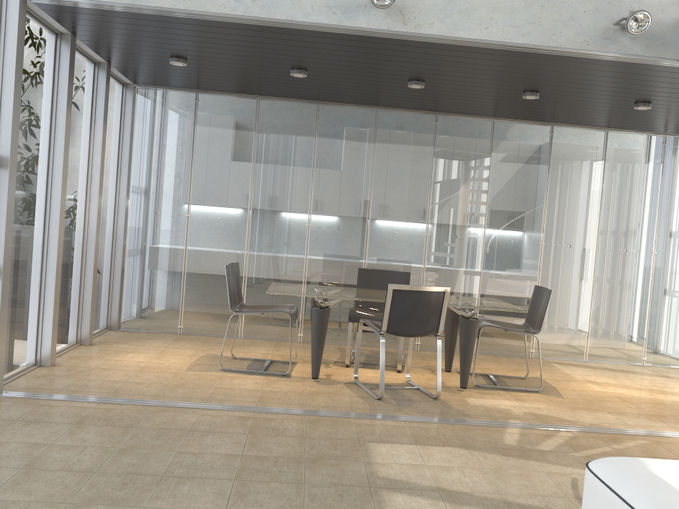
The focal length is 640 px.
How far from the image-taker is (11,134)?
428 cm

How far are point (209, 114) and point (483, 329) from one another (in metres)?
3.92

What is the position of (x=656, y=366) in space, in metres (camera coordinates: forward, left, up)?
(7.40, -3.70, -1.31)

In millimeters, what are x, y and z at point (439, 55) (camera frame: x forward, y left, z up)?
(4851, -764, 1522)

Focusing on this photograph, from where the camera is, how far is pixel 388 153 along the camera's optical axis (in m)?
7.17

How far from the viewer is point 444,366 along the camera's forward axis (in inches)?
255

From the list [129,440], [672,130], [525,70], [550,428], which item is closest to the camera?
[129,440]

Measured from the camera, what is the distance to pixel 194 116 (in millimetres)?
7013

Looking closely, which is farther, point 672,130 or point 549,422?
point 672,130

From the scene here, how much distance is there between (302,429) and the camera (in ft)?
13.6

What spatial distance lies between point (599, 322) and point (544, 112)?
255 cm

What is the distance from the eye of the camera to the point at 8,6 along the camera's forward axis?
13.9 ft

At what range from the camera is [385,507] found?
3067mm

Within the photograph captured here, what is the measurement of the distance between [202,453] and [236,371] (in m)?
1.99

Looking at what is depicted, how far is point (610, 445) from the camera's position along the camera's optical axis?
4.30m

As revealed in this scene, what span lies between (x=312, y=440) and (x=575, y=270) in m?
4.56

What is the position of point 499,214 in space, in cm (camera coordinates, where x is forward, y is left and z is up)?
(726, -183, 46)

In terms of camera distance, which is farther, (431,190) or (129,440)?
(431,190)

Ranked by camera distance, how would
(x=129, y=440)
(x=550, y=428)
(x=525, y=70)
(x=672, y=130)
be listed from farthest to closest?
(x=672, y=130), (x=525, y=70), (x=550, y=428), (x=129, y=440)

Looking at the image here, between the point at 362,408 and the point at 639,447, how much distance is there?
192 cm

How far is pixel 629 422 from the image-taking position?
4919 millimetres

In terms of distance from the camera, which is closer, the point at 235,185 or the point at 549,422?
the point at 549,422

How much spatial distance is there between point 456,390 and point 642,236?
3376 mm
